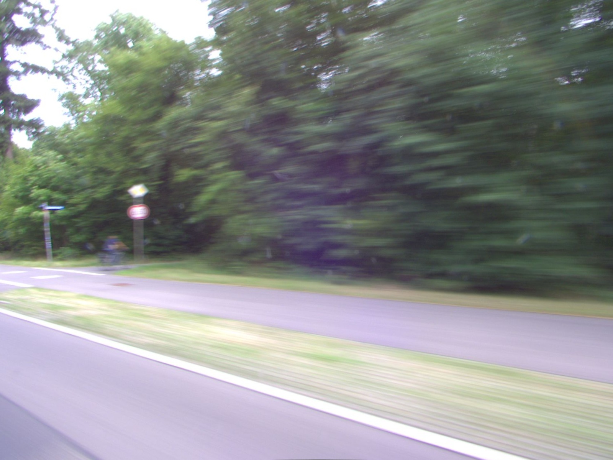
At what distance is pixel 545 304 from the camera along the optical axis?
25.3 ft

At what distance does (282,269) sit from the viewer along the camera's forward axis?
44.8 feet

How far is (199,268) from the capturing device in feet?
52.3

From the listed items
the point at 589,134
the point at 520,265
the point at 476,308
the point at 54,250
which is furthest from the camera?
the point at 54,250

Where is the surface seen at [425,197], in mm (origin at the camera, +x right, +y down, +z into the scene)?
(3535, -939, 11099)

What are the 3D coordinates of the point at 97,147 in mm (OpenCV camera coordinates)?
(-13126, -4965, 24125)

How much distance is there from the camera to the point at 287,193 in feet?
46.6

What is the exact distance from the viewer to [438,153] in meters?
9.92

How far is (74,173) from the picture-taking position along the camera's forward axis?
2543 cm

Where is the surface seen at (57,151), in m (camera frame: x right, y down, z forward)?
(-17.74, -5.38, 27.52)

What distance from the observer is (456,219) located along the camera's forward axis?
9514 mm

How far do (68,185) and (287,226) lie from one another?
72.4ft

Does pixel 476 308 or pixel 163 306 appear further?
pixel 163 306

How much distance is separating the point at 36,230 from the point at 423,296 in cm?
2909

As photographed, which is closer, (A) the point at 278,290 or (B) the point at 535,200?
(B) the point at 535,200

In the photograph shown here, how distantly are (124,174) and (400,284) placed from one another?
63.9ft

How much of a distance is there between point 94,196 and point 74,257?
4817 millimetres

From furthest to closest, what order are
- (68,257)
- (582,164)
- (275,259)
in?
1. (68,257)
2. (275,259)
3. (582,164)

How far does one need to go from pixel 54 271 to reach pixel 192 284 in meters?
9.27

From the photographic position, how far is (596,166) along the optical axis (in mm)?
9297

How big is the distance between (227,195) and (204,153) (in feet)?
5.62

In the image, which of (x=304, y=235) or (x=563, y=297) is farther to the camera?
(x=304, y=235)

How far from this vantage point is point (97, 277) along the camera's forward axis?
49.5 ft
